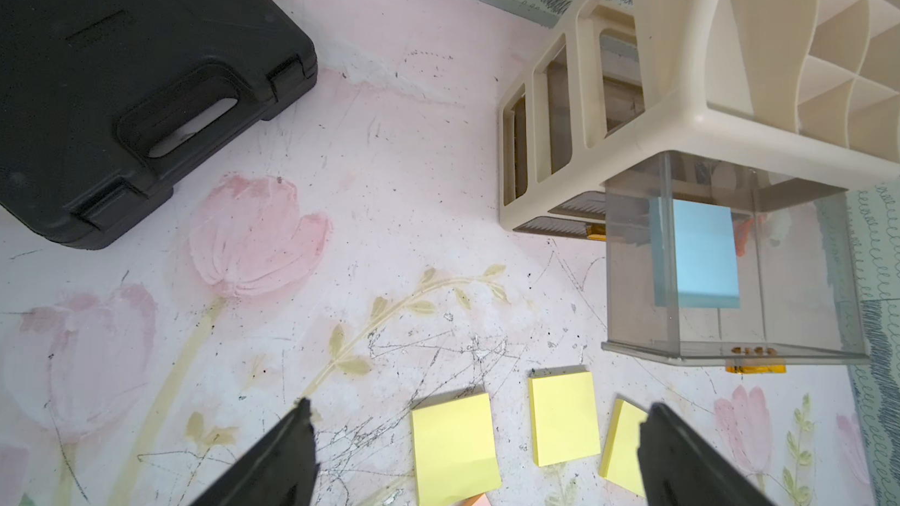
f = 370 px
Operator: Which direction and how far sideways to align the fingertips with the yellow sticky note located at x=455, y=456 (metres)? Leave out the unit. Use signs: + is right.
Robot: -0.022
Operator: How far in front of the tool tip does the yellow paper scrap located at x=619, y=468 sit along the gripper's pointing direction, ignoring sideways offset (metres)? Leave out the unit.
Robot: 0.177
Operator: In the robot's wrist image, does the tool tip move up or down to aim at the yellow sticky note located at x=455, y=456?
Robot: down
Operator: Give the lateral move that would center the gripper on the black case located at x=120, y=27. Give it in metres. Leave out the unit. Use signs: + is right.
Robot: -0.266
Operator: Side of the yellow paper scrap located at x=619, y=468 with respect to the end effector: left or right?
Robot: right
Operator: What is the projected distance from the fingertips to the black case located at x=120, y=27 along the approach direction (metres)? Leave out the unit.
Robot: 0.242
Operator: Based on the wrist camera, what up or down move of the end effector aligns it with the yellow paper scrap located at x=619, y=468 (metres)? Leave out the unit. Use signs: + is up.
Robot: -0.313
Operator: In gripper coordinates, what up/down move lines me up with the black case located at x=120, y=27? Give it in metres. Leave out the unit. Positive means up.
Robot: 0.085
